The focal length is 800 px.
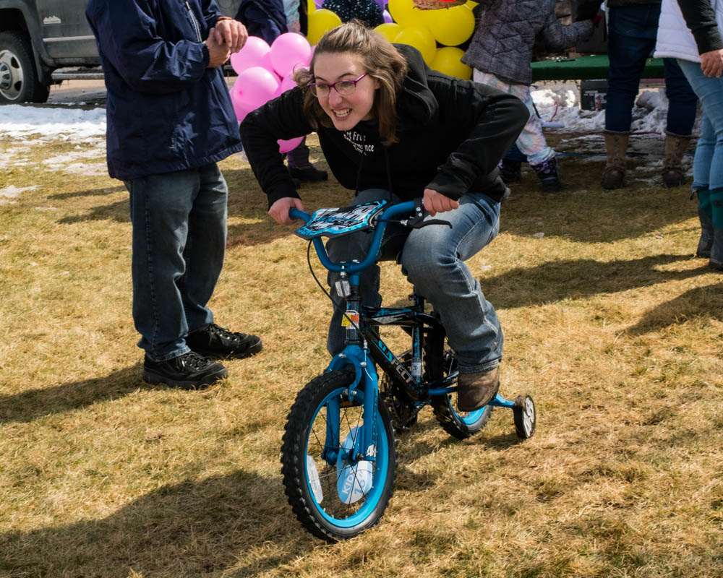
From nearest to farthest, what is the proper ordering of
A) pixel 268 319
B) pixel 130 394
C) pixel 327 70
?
1. pixel 327 70
2. pixel 130 394
3. pixel 268 319

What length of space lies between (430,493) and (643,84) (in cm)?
783

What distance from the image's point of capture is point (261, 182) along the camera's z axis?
2.84 m

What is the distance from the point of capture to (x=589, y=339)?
398 cm

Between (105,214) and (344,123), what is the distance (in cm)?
489

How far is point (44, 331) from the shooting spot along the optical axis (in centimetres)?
448

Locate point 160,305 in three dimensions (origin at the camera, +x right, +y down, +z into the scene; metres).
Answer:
(-0.93, 0.08, 3.73)

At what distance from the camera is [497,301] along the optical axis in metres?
4.59

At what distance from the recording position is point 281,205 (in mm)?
2643

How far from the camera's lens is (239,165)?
354 inches

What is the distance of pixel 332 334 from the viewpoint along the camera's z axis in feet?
9.48

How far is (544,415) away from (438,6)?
162 inches

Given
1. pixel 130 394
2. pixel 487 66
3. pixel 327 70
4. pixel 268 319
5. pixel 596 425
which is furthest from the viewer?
pixel 487 66

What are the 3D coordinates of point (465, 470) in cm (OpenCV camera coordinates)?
(38, 67, 296)

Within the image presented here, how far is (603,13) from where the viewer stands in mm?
8875

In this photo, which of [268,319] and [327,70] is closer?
[327,70]

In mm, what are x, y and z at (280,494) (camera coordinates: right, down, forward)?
(-290, 734, 2871)

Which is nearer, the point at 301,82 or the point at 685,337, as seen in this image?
the point at 301,82

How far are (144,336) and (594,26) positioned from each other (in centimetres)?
553

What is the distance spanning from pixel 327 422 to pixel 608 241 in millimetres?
3524

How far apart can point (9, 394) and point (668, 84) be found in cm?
529

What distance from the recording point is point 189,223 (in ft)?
12.9

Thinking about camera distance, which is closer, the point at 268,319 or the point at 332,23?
the point at 268,319
